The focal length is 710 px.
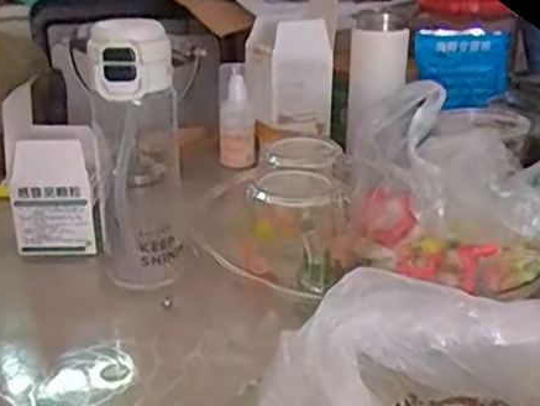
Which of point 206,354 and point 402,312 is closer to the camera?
point 402,312

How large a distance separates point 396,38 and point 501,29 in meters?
0.254

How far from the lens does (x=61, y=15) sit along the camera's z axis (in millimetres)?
1425

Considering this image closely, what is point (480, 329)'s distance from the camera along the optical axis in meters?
0.378

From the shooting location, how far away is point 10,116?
0.652 metres

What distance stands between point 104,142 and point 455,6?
0.648 meters

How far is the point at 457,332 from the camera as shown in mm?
379

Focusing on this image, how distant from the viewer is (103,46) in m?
0.524

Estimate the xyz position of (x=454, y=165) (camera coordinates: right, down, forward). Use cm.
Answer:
(14.1, -2.9, 54.4)

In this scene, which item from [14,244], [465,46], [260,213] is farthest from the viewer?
[465,46]

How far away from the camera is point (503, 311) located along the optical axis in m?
0.392

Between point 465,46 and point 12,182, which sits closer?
point 12,182

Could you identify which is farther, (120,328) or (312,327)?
(120,328)

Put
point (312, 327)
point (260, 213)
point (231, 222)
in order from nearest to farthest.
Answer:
1. point (312, 327)
2. point (260, 213)
3. point (231, 222)

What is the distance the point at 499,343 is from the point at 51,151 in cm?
47.7

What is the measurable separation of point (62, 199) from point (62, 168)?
60 mm

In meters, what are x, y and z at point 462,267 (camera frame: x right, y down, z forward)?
(0.158, 0.053, 0.585)

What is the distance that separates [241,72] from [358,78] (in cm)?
16.3

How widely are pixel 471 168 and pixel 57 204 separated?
0.391 metres

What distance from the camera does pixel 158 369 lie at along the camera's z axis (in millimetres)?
507

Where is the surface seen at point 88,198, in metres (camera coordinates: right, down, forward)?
(-0.172, -0.004, 0.664)

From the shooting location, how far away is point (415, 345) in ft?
1.246

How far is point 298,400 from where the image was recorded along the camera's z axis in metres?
0.326
